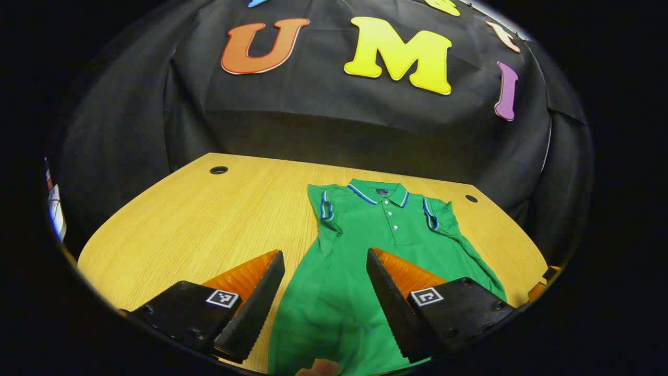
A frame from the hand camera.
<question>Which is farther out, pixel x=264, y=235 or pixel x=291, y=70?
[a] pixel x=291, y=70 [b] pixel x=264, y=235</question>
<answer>[a]</answer>
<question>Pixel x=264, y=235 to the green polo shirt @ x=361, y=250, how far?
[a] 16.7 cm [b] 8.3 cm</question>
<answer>[a]</answer>
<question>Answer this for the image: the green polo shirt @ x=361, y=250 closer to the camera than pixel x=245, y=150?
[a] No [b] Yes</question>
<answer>[b]</answer>
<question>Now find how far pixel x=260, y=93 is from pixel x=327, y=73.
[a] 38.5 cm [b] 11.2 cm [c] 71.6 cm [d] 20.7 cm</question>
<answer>[d]</answer>
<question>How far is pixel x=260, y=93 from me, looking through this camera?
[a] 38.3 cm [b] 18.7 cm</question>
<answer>[a]</answer>
